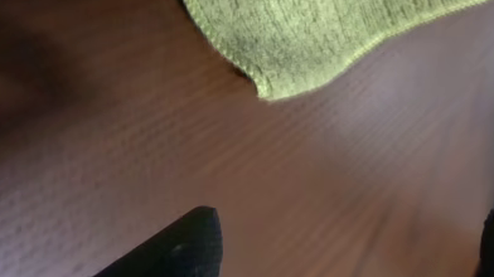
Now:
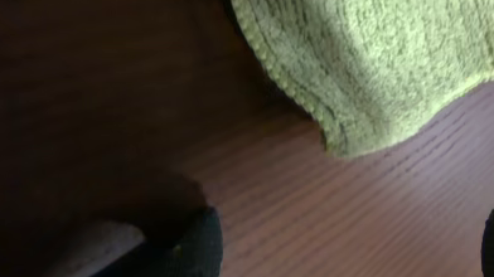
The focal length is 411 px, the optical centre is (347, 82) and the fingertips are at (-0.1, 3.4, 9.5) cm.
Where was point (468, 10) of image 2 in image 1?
out of view
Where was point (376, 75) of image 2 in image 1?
[296, 39]
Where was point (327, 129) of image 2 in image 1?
[256, 80]
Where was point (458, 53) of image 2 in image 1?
[363, 17]
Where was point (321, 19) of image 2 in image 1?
[249, 2]
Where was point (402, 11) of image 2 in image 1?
out of view
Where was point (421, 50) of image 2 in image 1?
[332, 17]
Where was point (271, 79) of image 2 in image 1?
[215, 48]
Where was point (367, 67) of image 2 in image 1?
[287, 33]
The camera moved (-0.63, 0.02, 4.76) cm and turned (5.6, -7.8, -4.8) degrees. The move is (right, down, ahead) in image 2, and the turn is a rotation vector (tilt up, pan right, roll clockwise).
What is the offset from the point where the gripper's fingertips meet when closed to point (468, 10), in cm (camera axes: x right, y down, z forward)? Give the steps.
Same point in image 1: out of view, so can't triangulate
Estimated depth ≈ 16.1 cm
Right of the camera = (x − centre x) × depth ÷ focal length = (468 − 347) × 16.1 ÷ 411 = 4.7 cm
Down from the camera = (y − centre y) × depth ÷ focal length = (10 − 82) × 16.1 ÷ 411 = -2.8 cm
Offset = (right, down, depth) − fingertips = (4.7, -2.8, 16.1) − (-0.1, 3.4, 9.5) = (4.8, -6.2, 6.6) cm
Between the fingers? no
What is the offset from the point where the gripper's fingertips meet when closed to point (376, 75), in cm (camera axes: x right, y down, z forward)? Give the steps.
Same point in image 1: (296, 39)
Lens distortion: small
Corrected for the turn = (296, 39) rotated by (-5.6, 7.8, 4.8) degrees = (354, 78)
Shift in x = 354 − 376 = -22 px
Pixels from centre = 354 − 347 = 7 px
Depth = (focal length × move right − pixels from centre × move ahead) ÷ shift = (411 × (-0.63) − 7 × 4.76) ÷ (-22) = (-258.93 − 33.32) ÷ (-22) = -292.25 ÷ (-22) = 13.3 cm
Right of the camera = (x − centre x) × depth ÷ focal length = (376 − 347) × 13.3 ÷ 411 = 0.9 cm
Down from the camera = (y − centre y) × depth ÷ focal length = (75 − 82) × 13.3 ÷ 411 = -0.2 cm
Offset = (right, down, depth) − fingertips = (0.9, -0.2, 13.3) − (-0.1, 3.4, 9.5) = (1.0, -3.6, 3.8) cm
Between the fingers? no
